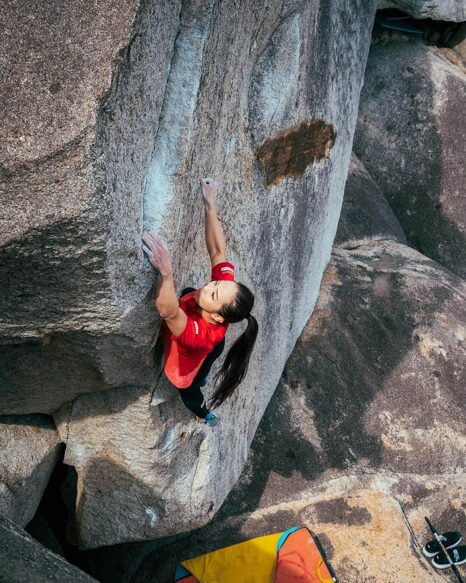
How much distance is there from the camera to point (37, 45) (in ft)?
5.59

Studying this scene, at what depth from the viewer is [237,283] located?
2.22m

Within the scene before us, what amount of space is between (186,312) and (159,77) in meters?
0.91

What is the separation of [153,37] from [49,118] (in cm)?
49

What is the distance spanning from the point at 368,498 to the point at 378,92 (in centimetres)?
514

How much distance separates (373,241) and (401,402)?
211 centimetres

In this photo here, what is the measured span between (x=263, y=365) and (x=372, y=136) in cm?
432

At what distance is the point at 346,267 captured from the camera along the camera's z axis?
533 cm

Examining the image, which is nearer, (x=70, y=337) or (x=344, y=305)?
(x=70, y=337)

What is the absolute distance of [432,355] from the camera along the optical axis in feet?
15.6

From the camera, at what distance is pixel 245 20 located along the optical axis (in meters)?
2.62

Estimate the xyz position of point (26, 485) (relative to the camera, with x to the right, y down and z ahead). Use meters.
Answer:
(-1.12, 1.05, 3.08)

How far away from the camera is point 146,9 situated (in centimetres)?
179

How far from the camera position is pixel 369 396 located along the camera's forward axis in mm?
4461

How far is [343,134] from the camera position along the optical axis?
434cm

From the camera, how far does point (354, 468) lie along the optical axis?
13.7 feet

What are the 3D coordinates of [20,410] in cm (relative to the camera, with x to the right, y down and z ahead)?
(-106, 59, 285)

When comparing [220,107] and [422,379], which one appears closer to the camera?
[220,107]

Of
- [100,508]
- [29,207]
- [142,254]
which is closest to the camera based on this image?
[29,207]

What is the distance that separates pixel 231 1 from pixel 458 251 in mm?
5279

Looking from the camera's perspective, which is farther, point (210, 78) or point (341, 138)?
point (341, 138)

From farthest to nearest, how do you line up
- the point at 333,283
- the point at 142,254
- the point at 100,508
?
the point at 333,283 → the point at 100,508 → the point at 142,254

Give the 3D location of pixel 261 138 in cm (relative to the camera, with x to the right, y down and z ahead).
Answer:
(16, -85, 317)
